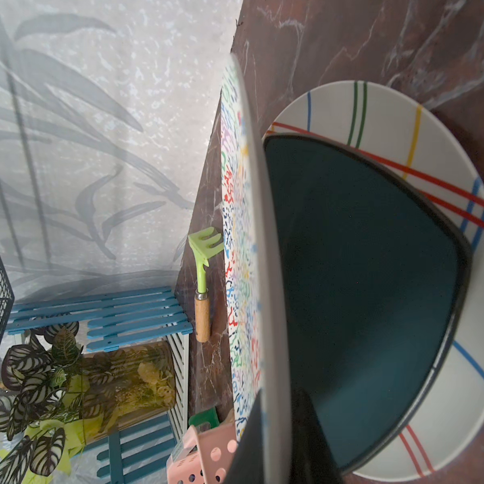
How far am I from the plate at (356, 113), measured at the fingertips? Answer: ~15.1 cm.
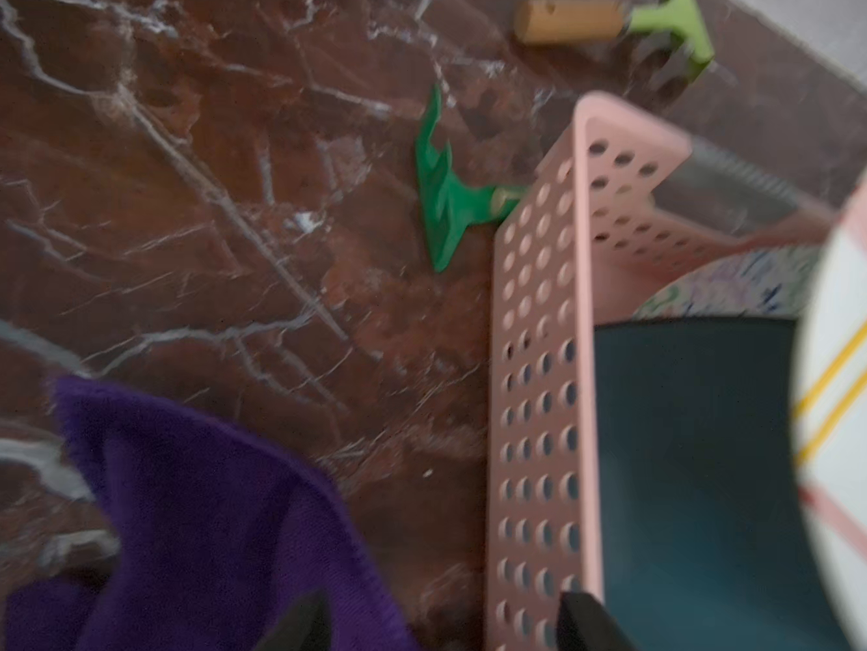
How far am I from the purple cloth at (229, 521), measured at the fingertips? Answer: ~10.0 cm.
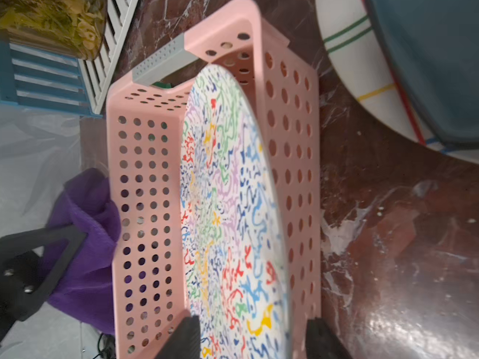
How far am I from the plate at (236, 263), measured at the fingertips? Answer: ~5.6 cm.
